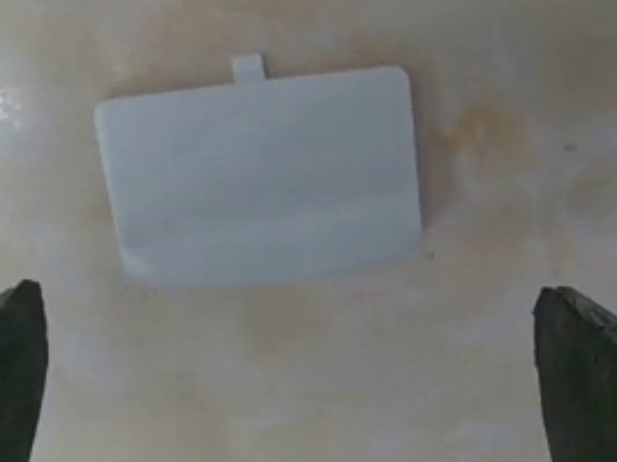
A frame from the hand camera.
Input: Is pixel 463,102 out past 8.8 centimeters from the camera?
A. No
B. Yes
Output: B
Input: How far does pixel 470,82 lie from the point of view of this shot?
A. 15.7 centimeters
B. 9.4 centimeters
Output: A
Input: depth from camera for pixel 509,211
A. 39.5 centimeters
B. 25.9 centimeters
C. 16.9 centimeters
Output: C
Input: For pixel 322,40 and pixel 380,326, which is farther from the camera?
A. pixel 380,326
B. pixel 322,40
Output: A
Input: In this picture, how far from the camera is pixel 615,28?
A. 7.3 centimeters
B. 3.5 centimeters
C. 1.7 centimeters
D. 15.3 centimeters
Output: D
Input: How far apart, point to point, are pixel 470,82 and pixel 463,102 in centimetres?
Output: 0.4 centimeters
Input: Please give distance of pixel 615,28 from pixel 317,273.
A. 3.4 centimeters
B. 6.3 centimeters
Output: B
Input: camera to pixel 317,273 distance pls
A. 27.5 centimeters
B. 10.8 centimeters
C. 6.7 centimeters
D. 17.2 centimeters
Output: D
